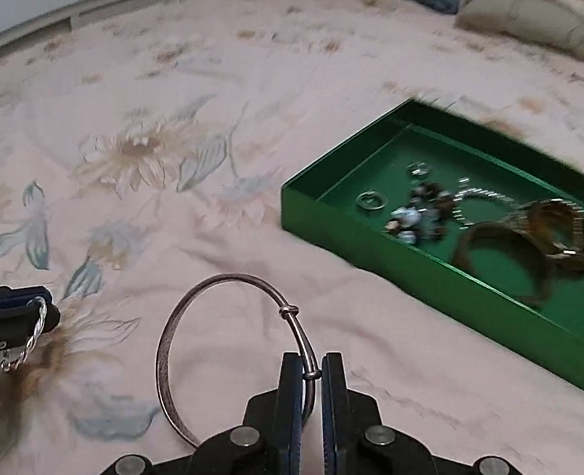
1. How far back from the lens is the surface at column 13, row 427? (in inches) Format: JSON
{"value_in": 5.3}
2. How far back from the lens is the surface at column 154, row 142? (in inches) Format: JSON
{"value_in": 13.1}
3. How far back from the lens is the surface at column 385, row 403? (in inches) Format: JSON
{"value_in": 6.2}
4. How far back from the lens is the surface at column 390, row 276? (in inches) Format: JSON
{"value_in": 8.2}
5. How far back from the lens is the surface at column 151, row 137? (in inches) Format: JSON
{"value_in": 13.4}
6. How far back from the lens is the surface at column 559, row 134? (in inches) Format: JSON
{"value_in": 16.3}
